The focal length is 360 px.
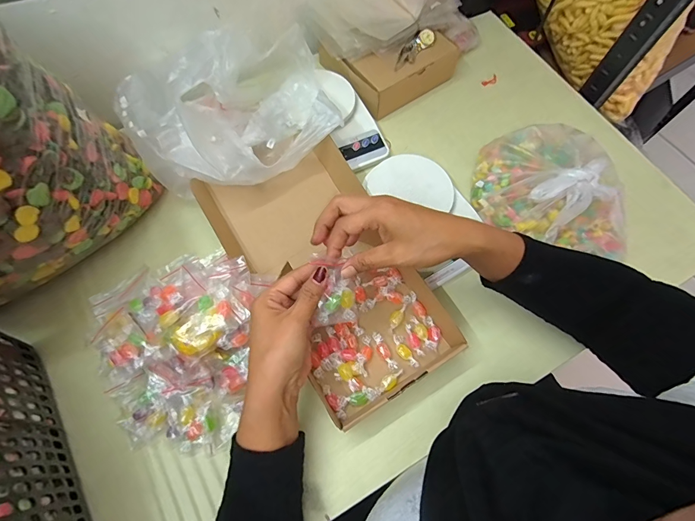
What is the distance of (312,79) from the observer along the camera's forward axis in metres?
0.515

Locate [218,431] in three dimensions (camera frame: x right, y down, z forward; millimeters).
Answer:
(-138, 185, 386)

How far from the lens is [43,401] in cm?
37.6

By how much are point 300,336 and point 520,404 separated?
0.643 feet

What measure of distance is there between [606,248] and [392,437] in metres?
0.345

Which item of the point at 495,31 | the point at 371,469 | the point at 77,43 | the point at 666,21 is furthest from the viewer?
the point at 495,31

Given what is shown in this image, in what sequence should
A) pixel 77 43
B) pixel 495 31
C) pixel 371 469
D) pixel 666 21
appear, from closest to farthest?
1. pixel 371 469
2. pixel 77 43
3. pixel 666 21
4. pixel 495 31

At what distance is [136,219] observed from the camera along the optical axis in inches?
18.67

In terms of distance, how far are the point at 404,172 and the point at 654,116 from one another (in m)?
1.215

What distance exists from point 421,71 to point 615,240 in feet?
1.135

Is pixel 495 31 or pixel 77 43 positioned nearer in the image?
pixel 77 43

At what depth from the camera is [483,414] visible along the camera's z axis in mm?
318

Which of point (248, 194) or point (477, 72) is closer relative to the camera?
point (248, 194)

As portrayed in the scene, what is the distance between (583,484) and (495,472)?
0.056 meters

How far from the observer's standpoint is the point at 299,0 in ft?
1.742

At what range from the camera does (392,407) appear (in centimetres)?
41.0

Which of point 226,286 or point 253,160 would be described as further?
point 253,160

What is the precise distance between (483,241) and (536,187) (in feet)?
0.587

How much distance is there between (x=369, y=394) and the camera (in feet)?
1.313

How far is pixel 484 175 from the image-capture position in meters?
0.486

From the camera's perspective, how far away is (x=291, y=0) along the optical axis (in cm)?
52.8

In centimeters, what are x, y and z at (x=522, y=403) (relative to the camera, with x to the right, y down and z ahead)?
(14.8, 12.1, 30.3)

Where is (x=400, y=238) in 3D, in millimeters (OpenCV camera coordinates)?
(47, -19, 318)
